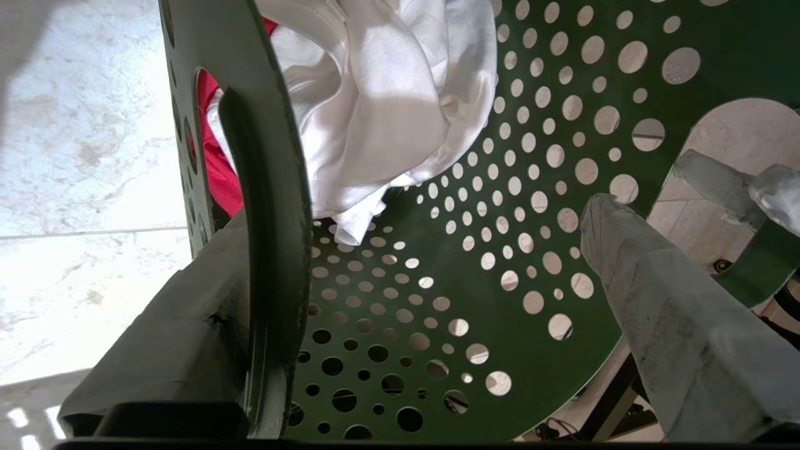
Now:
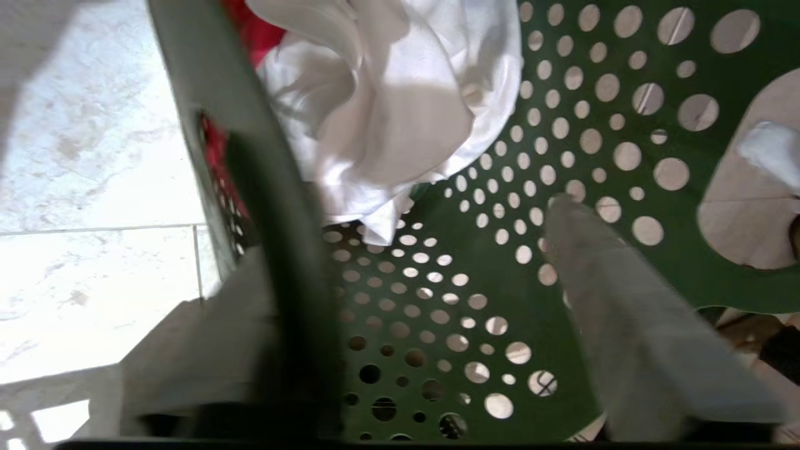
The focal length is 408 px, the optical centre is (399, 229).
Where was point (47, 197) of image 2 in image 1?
[67, 201]
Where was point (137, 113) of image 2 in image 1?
[154, 121]
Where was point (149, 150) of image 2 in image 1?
[165, 155]
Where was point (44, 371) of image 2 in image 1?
[58, 369]
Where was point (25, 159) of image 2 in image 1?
[49, 165]
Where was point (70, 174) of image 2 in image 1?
[90, 179]
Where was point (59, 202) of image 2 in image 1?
[78, 205]
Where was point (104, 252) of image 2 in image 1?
[120, 253]
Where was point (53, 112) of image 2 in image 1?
[76, 121]
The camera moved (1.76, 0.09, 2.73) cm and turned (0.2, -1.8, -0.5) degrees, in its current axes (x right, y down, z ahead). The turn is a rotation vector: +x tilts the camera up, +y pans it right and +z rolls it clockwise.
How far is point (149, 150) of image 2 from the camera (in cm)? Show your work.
Same point in image 1: (165, 155)
Lens distortion: small
With the camera's turn undone = (165, 155) rotated by (-0.2, 1.8, 0.5) degrees = (183, 156)
Shift in x = 183 − 149 = 34 px
Pixels from centre = 183 − 399 = -216 px
Depth = (focal length × move right − pixels from centre × move ahead) ÷ shift = (408 × 1.76 − (-216) × 2.73) ÷ 34 = (718.08 − (-589.68)) ÷ 34 = 1307.76 ÷ 34 = 38.5 cm
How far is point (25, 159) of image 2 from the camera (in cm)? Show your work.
Same point in image 1: (49, 165)
Lens distortion: small
With the camera's turn undone = (49, 165) rotated by (-0.2, 1.8, 0.5) degrees = (71, 165)
Shift in x = 71 − 25 = 46 px
Pixels from centre = 71 − 399 = -328 px
Depth = (focal length × move right − pixels from centre × move ahead) ÷ shift = (408 × 1.76 − (-328) × 2.73) ÷ 46 = (718.08 − (-895.44)) ÷ 46 = 1613.52 ÷ 46 = 35.1 cm
